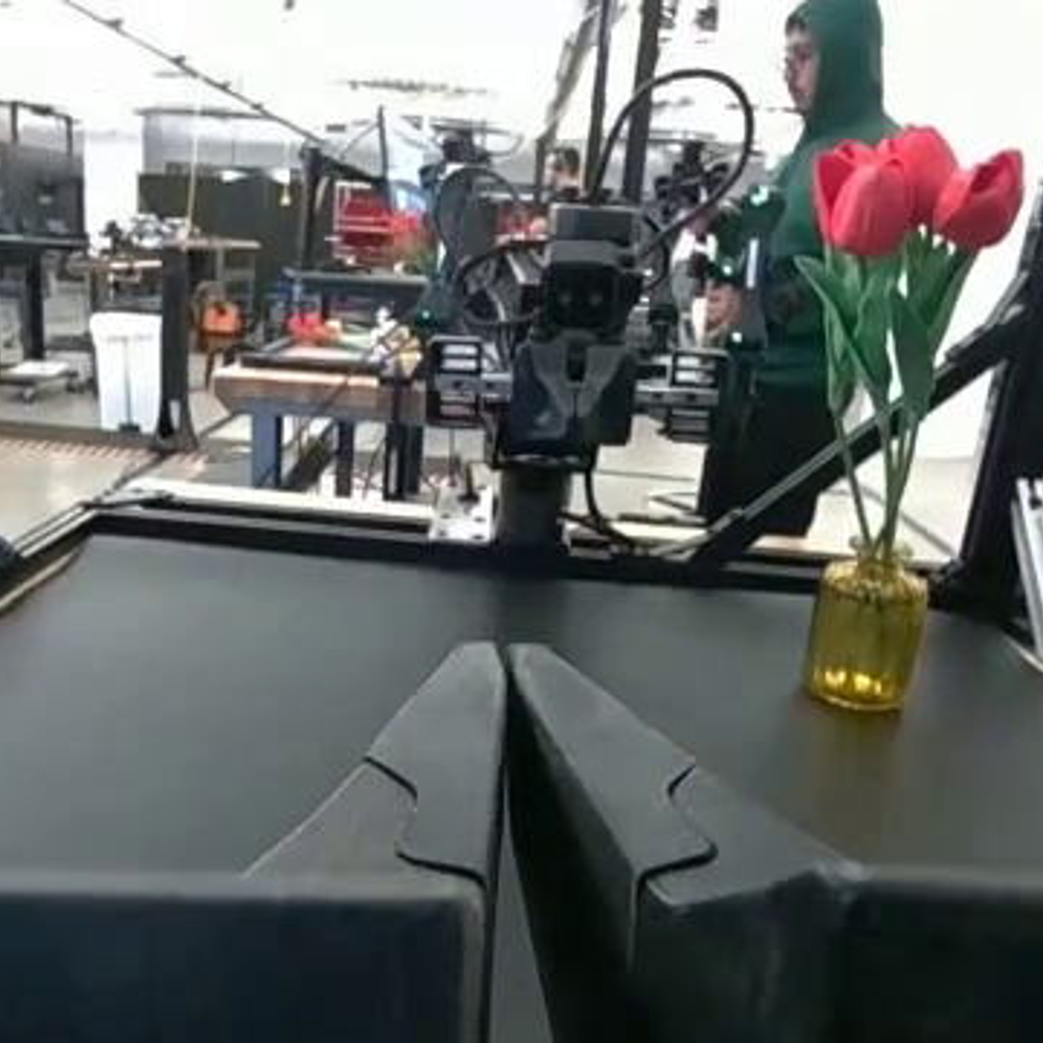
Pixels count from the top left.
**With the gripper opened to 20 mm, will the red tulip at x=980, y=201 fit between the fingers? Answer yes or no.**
no

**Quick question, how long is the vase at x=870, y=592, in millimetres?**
98 mm

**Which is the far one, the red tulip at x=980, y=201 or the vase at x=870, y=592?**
the vase

